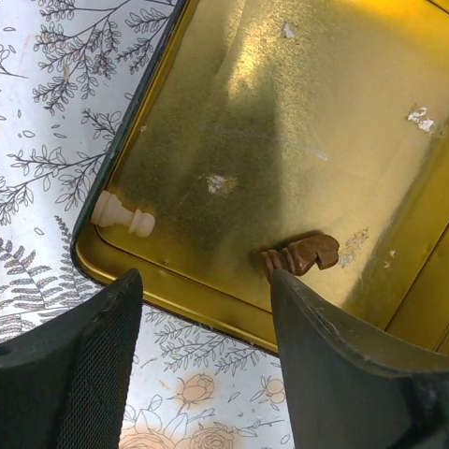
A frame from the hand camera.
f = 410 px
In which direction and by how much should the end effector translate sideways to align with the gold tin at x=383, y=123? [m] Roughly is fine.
0.09 metres to the right
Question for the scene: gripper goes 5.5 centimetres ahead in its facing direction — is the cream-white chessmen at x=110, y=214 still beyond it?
no
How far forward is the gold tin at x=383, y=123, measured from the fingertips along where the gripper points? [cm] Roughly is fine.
9 centimetres
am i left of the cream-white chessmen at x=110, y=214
no
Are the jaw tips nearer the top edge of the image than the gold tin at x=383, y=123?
no
